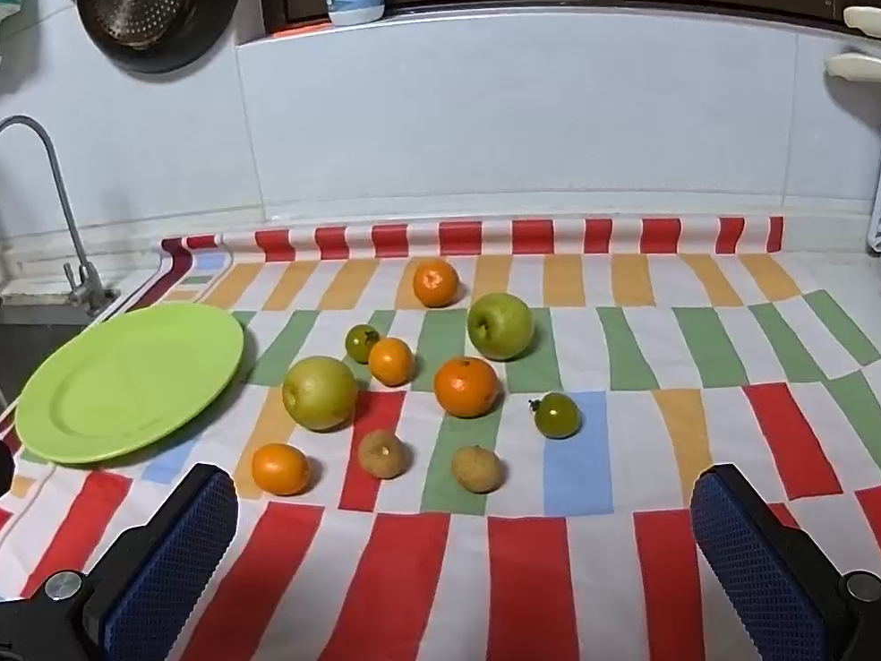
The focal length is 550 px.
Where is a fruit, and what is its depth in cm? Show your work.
Pixel: (320, 388)
Edges: (320, 356), (320, 430)
Size in pixels = 430 - 356 = 74 px
Actual size ~ 4.8 cm
Depth = focal length * actual size / size in pixels = 550 * 4.8 / 74 = 35.7 cm
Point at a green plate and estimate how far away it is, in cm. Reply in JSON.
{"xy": [135, 375], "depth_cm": 41.3}
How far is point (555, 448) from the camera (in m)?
0.329
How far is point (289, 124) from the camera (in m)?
0.549
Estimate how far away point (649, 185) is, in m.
0.549
